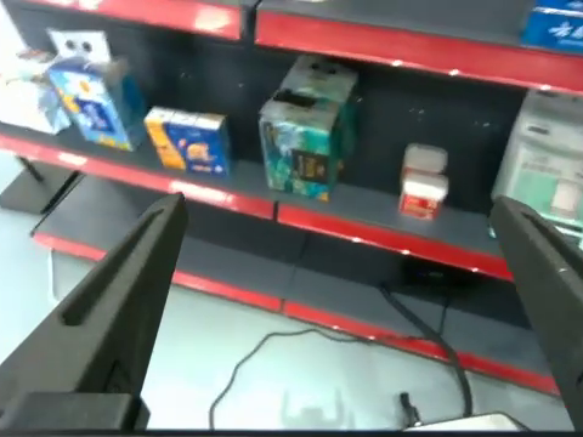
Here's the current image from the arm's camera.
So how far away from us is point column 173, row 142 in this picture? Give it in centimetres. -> It's about 82.3 cm away.
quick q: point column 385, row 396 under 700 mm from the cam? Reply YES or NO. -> NO
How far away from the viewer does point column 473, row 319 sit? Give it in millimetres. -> Roughly 1049 mm from the viewpoint.
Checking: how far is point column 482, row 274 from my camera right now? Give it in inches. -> It's 42.7 in away.
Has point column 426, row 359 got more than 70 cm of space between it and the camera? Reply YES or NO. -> YES
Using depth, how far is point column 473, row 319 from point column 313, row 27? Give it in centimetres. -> My estimate is 87.4 cm.
